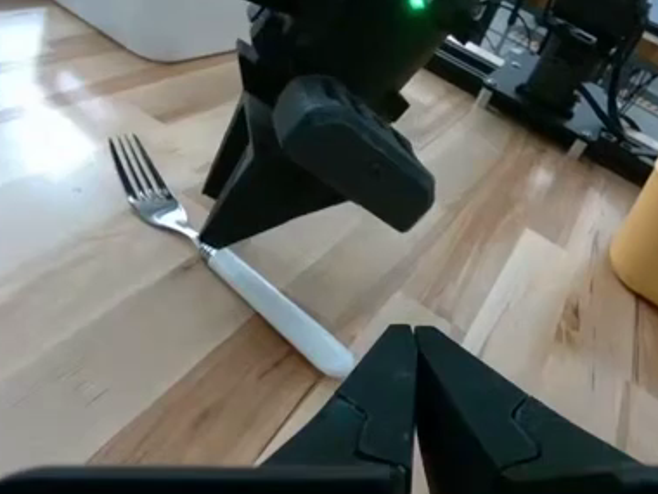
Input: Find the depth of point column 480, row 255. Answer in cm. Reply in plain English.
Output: In camera coordinates, point column 480, row 255 has a depth of 35.8 centimetres.
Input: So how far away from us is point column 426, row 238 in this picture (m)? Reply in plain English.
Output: Looking through the camera, point column 426, row 238 is about 0.353 metres away.
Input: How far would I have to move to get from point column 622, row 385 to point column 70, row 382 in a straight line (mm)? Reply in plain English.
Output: In the real scene, point column 622, row 385 and point column 70, row 382 are separated by 274 millimetres, point to point.
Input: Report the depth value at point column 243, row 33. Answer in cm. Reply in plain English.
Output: Point column 243, row 33 is at a depth of 46.9 centimetres.
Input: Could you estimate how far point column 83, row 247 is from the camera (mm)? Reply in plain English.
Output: Point column 83, row 247 has a depth from the camera of 262 millimetres.
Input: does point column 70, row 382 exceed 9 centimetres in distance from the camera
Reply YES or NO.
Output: YES
